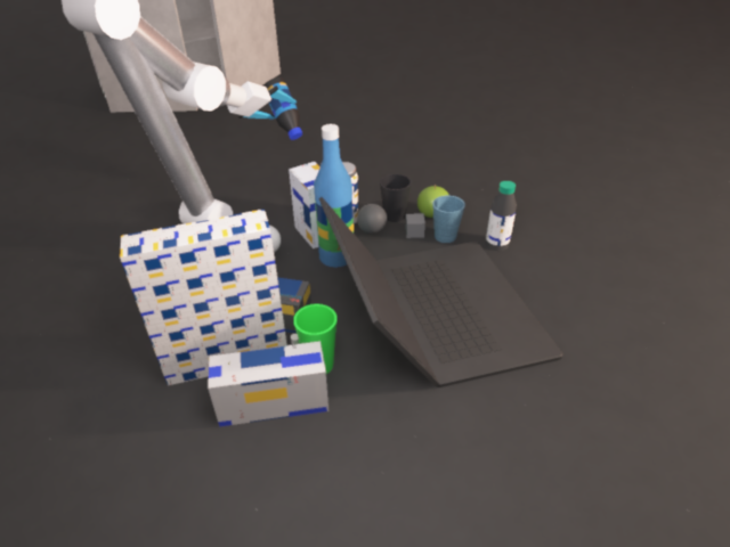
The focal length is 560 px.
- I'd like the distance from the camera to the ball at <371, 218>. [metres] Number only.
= 1.236
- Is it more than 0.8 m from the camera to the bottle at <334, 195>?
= yes
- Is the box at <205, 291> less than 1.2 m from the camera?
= yes
